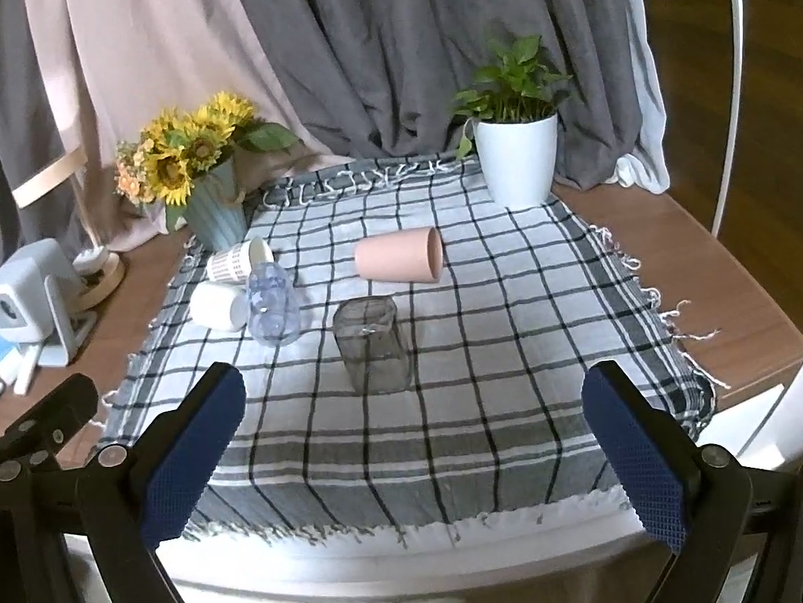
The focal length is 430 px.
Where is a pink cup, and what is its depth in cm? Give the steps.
Pixel: (408, 254)
Edges: (354, 255), (442, 255)
Size in pixels = 442 - 354 = 88 px
Physical size: about 12.4 cm
Depth = focal length * physical size / size in pixels = 430 * 12.4 / 88 = 60.6 cm
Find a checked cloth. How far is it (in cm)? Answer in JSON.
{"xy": [535, 298], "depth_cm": 51.9}
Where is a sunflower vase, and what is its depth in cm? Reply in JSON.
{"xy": [216, 204], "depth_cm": 71.2}
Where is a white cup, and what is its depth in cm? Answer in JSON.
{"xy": [231, 266], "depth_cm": 61.8}
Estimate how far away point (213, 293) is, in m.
0.54
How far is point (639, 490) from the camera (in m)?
0.07
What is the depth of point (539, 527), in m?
0.45
